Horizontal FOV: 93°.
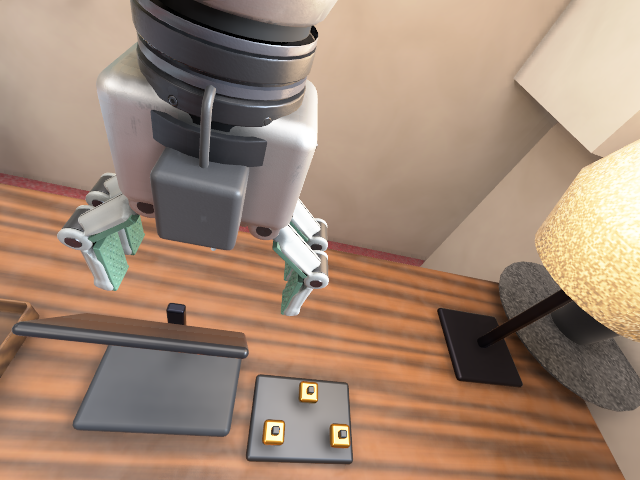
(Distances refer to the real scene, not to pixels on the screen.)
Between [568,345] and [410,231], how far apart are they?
121.0cm

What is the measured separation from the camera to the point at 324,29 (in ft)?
3.735

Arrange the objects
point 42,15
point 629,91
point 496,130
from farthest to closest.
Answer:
point 496,130 > point 42,15 > point 629,91

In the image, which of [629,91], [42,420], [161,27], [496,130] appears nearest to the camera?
[161,27]

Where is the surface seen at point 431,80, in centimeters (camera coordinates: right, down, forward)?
(46.5, -66.5, 127.6)

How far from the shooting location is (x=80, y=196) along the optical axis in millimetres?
1675

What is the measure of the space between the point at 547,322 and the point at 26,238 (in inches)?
49.13

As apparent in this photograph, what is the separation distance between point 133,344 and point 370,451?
46.3cm

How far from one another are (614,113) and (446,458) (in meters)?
1.017

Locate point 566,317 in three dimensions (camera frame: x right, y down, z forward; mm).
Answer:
(663, 208, 823)

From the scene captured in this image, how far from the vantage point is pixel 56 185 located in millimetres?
1673

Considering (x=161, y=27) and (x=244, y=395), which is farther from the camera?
(x=244, y=395)

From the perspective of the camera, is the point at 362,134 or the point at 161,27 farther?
the point at 362,134

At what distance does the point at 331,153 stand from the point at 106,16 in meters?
1.007

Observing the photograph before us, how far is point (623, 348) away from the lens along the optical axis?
864 millimetres

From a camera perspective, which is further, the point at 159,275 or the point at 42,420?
the point at 159,275

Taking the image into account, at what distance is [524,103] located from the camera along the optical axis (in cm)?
135.0

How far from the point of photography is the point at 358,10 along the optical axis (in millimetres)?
1095

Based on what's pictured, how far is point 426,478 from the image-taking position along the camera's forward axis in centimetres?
54.1

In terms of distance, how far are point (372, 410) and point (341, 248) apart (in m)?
1.467

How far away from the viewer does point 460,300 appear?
848mm

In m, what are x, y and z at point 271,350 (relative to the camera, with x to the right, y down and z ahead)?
(-0.095, 0.217, 0.601)

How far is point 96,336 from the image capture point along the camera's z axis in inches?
10.67
